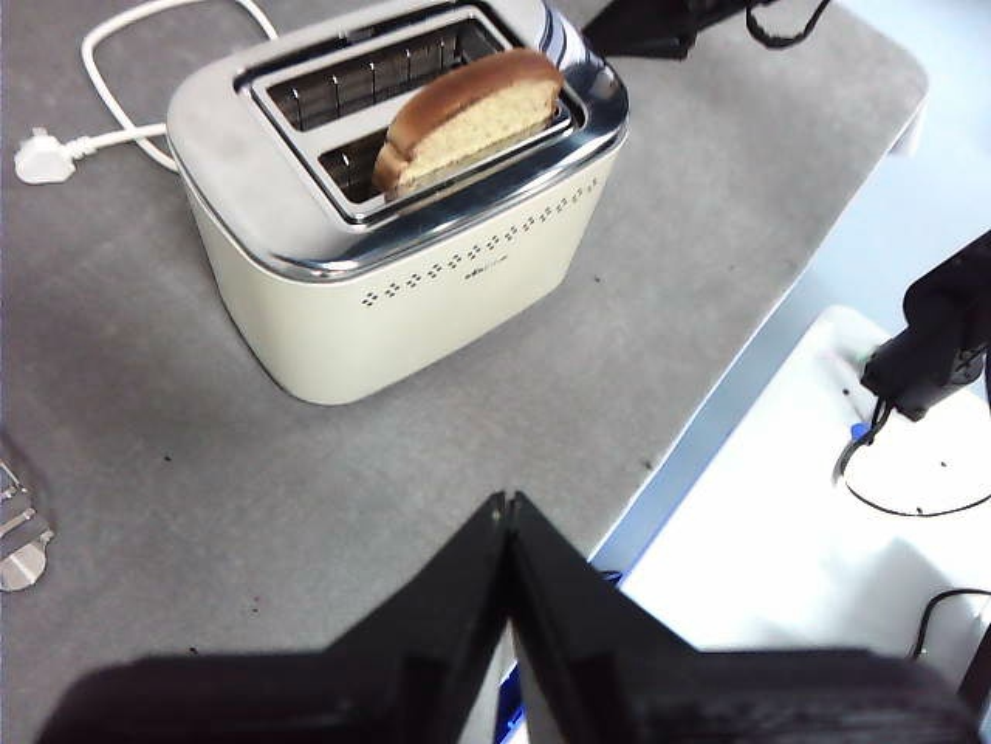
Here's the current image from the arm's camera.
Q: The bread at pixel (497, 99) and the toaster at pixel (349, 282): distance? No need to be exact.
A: 12 cm
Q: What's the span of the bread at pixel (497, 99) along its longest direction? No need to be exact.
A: 10 cm
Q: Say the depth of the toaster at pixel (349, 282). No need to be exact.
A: 35 cm
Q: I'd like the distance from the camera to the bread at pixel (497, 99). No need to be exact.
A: 35 cm
